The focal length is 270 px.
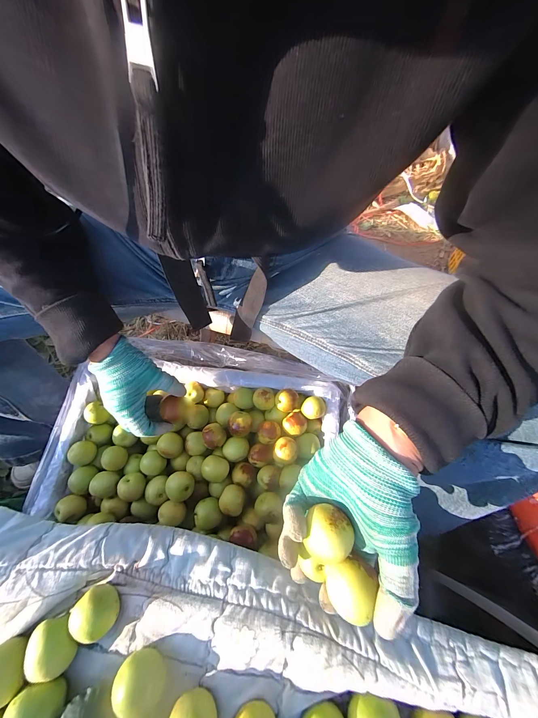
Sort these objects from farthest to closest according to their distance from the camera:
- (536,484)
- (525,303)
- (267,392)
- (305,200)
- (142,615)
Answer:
(267,392)
(536,484)
(142,615)
(525,303)
(305,200)

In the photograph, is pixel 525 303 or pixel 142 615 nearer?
pixel 525 303

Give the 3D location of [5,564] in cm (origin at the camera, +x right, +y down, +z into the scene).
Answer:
(-23.3, 18.2, 23.6)

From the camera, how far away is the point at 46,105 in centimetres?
13.5

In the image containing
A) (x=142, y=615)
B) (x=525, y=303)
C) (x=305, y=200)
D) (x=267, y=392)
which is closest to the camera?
(x=305, y=200)

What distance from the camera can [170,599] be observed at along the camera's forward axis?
23.4 centimetres

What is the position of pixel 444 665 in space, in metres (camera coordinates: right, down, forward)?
(0.138, 0.242, 0.210)

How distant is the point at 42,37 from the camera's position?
117 millimetres

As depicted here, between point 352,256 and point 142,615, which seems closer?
point 142,615

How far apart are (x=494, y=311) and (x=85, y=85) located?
0.886 ft

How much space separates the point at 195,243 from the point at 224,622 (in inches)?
11.93

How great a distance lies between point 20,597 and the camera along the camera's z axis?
223 millimetres

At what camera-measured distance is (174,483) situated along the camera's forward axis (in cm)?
38.4

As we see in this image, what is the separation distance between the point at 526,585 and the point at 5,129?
0.730m

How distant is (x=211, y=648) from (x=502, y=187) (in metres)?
0.387

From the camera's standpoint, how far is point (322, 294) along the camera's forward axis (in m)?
0.305

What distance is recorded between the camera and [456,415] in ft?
0.598

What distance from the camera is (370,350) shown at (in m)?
0.285

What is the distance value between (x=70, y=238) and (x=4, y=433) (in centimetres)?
35.4

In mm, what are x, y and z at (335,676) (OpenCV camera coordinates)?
(52, 249, 209)

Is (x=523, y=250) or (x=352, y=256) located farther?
(x=352, y=256)

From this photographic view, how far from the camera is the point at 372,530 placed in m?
0.180

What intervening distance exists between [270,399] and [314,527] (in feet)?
0.777
